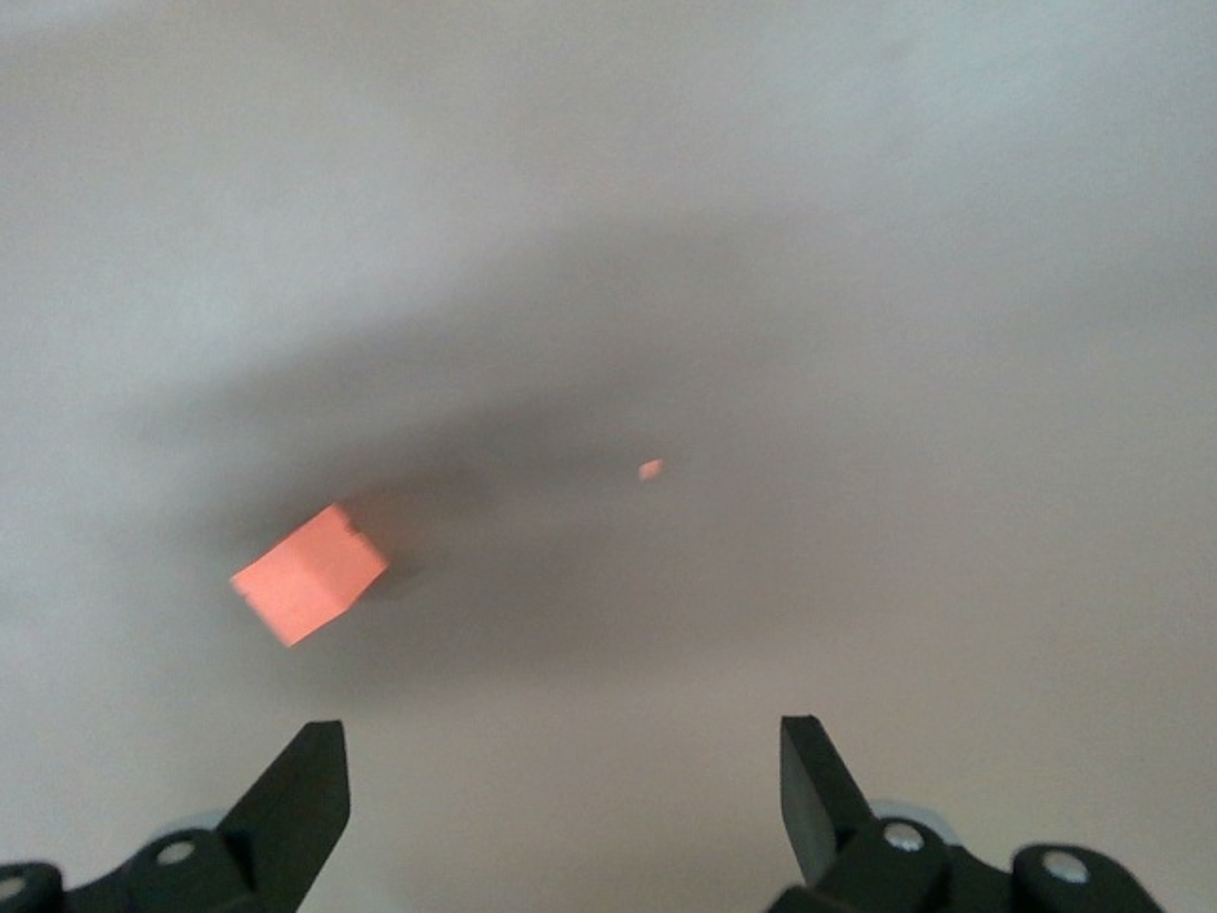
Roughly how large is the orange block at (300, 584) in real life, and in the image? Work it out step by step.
Physical span: about 8.7 cm
Opposite edges: (260, 615), (364, 538)
Span in the image = sqrt((364 - 260)^2 + (615 - 538)^2) = 129 px
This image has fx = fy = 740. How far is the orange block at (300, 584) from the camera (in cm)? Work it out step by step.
Distance = focal length * physical span / span in the image = 740 * 8.7 / 129 = 49.9 cm
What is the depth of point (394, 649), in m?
0.572
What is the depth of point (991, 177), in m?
0.379
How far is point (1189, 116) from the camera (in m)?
0.353
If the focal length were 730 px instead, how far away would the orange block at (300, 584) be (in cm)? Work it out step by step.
Distance = focal length * physical span / span in the image = 730 * 8.7 / 129 = 49.2 cm
